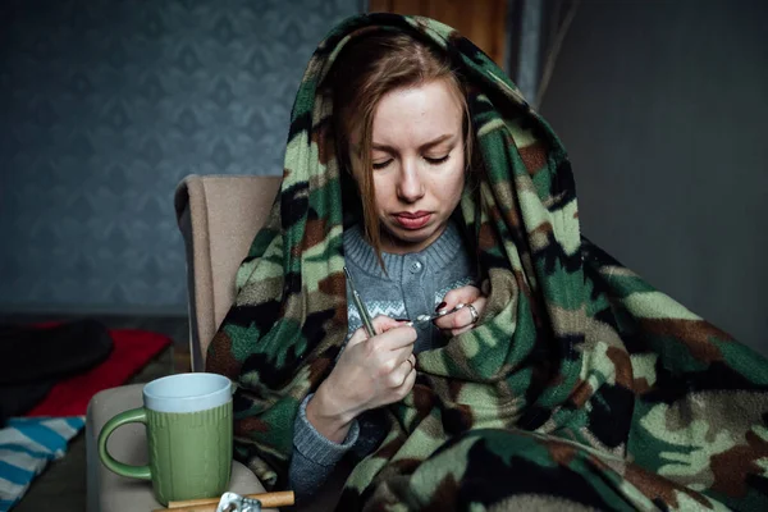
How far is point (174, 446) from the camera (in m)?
0.647
